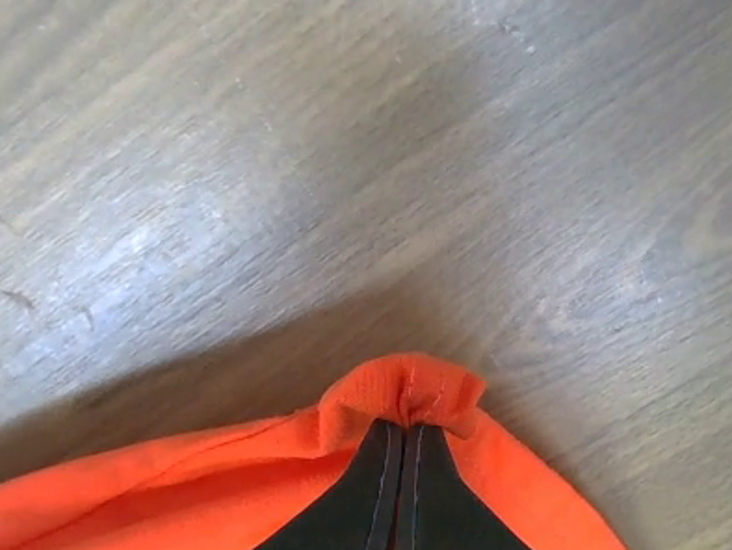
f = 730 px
point (266, 218) camera distance	200 millimetres.
point (673, 370) depth	205 millimetres.
straight-line distance point (266, 218) to point (469, 8)	74 millimetres.
